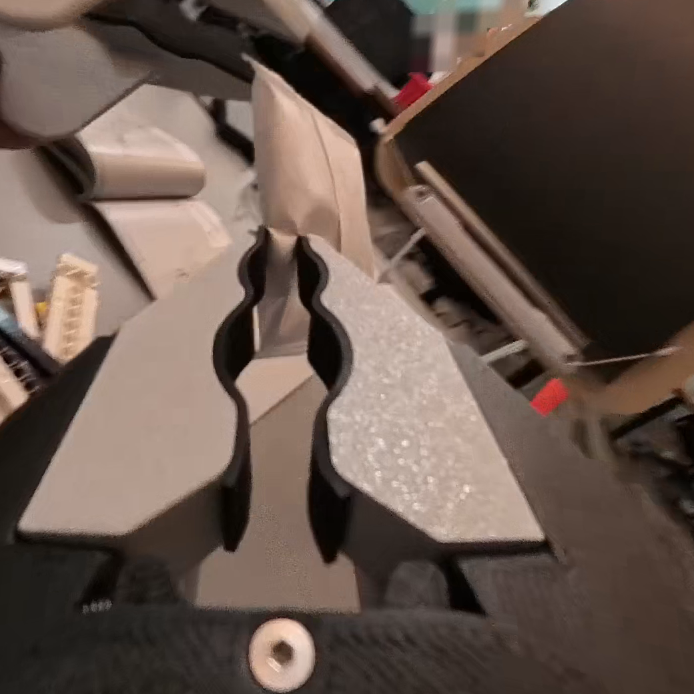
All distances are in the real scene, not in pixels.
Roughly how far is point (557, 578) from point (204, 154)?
558 millimetres

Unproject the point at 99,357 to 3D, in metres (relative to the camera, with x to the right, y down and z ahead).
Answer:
(-0.042, 0.001, 0.087)

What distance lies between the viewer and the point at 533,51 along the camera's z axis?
49.7cm

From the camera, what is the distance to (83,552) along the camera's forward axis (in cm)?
6.3

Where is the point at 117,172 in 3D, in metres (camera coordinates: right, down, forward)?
(-0.161, -0.123, 0.344)

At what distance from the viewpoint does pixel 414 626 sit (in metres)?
0.057

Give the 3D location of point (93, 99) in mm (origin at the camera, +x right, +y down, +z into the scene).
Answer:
(-72, -71, 138)

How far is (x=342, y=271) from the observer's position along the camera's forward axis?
0.114 m

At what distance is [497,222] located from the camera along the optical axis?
0.490m

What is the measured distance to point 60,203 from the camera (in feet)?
1.073

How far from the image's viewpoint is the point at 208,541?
0.242ft

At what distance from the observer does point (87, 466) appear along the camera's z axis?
0.231ft

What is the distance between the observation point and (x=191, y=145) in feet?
1.749
